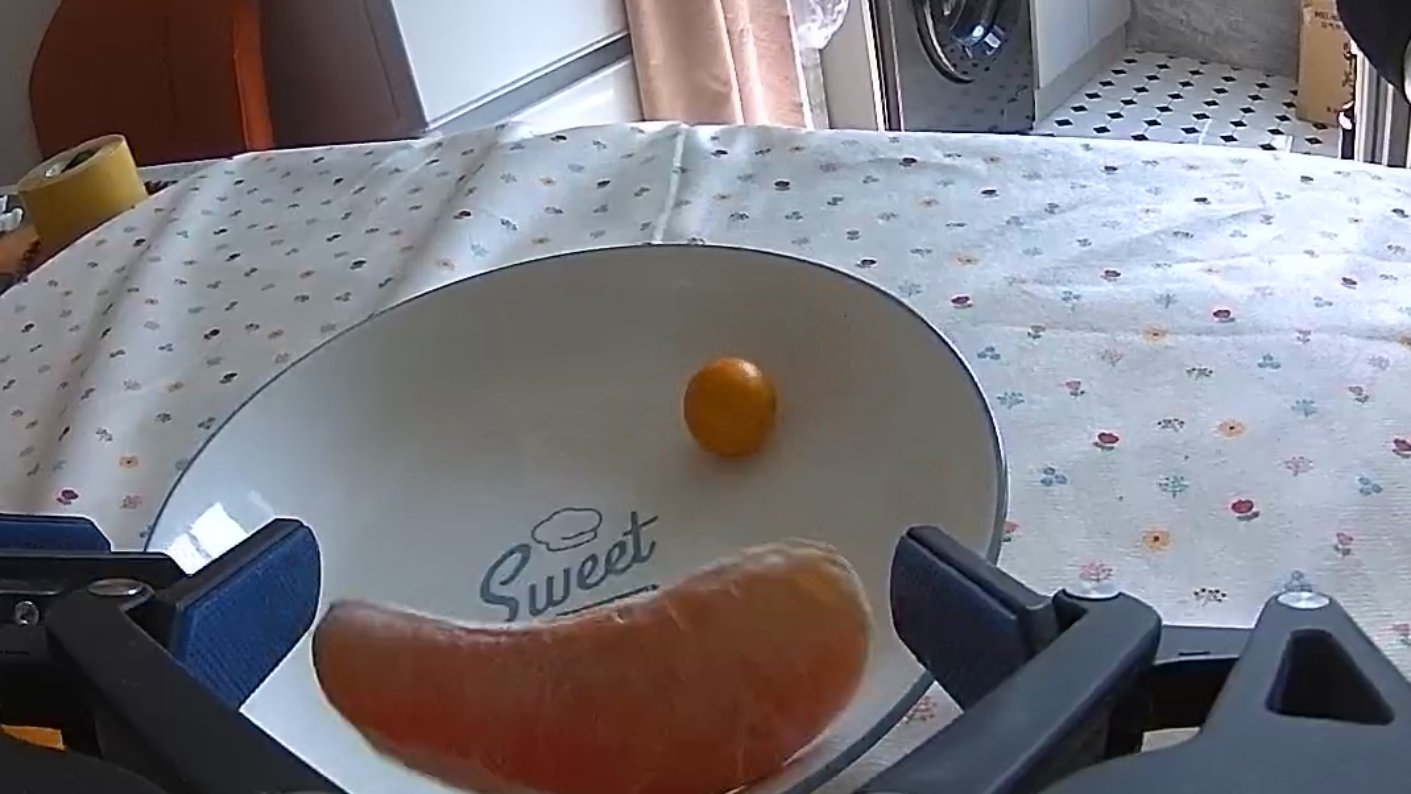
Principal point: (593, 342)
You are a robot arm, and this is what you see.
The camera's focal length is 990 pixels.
Operator: What are the camera-frame x, y, z coordinates of the yellow tape roll, in cm? The axes are x right, y down, z forward.
Robot: [-31.5, -6.4, 54.4]
Operator: Report x, y, z in cm for the peeled pomelo segment, relative to the camera, with axes x right, y down, z forward.
Robot: [0.0, 4.8, 11.7]
